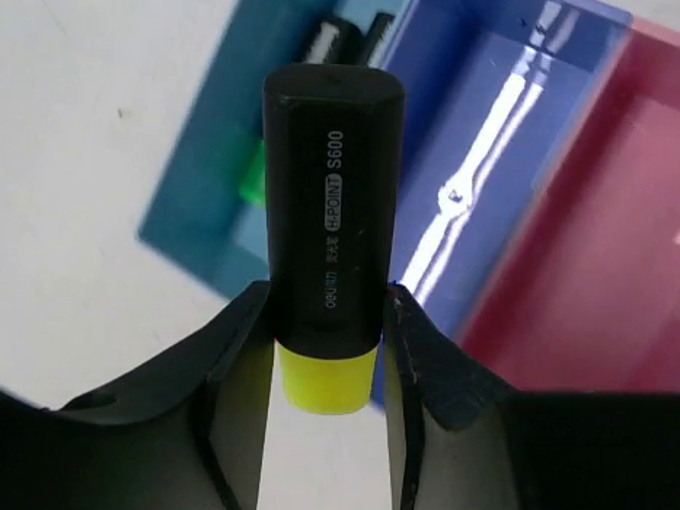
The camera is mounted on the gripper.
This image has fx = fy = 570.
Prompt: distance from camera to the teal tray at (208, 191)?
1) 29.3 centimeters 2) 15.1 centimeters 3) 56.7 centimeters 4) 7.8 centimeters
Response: 1)

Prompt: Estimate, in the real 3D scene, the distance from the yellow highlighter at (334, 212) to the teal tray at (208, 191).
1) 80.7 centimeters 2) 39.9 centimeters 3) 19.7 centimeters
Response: 3)

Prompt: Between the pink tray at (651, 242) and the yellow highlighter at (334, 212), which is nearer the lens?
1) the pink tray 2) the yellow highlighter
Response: 2)

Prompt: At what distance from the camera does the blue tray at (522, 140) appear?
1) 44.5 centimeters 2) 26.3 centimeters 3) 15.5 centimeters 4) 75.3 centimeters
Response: 2)

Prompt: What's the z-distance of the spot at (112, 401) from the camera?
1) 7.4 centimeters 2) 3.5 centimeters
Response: 1)

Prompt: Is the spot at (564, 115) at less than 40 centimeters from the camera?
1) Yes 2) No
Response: 1)

